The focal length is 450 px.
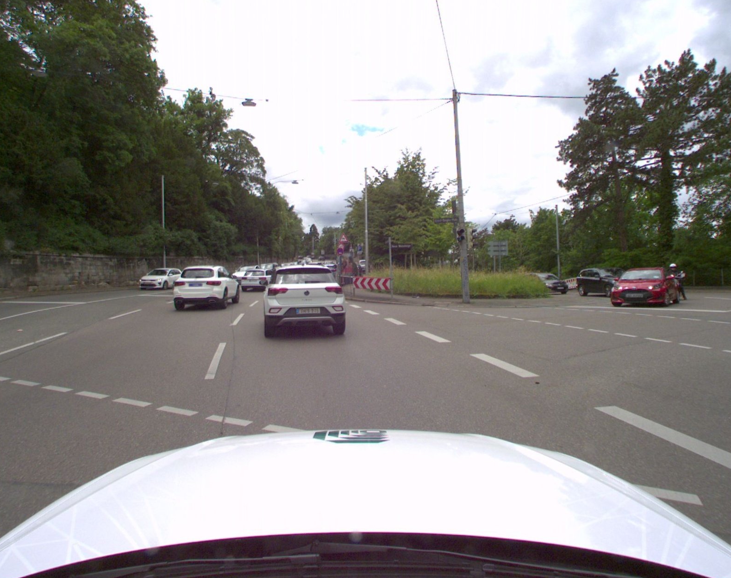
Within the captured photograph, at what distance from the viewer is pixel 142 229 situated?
33.8 metres

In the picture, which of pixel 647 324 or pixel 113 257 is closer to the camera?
pixel 647 324

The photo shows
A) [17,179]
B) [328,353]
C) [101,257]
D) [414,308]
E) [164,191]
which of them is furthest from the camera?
[164,191]

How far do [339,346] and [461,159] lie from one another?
515 inches

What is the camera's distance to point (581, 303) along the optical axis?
19.3 meters

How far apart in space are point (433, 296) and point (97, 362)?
629 inches

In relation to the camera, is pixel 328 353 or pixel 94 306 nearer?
pixel 328 353

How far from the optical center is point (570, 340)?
8803 millimetres

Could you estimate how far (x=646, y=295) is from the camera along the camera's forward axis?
1633 centimetres

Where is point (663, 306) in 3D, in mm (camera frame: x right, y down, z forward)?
(10364, 567, 16298)

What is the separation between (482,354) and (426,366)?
134 cm

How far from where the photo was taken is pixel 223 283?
16.2 metres

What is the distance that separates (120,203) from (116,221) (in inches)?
50.9

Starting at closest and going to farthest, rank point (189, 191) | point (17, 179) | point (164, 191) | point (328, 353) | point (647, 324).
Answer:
point (328, 353) → point (647, 324) → point (17, 179) → point (164, 191) → point (189, 191)

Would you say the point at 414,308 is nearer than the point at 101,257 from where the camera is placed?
Yes

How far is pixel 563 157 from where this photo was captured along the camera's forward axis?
34857 mm

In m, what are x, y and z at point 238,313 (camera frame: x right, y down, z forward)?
(-4.31, 0.79, 14.99)

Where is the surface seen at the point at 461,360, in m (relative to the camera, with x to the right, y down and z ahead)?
(1.46, 1.07, 7.12)

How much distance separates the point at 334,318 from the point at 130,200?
2874cm

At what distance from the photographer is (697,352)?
295 inches

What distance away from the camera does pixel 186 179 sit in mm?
40474

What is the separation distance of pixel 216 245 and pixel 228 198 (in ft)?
30.5

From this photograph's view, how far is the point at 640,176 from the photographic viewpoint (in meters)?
36.6
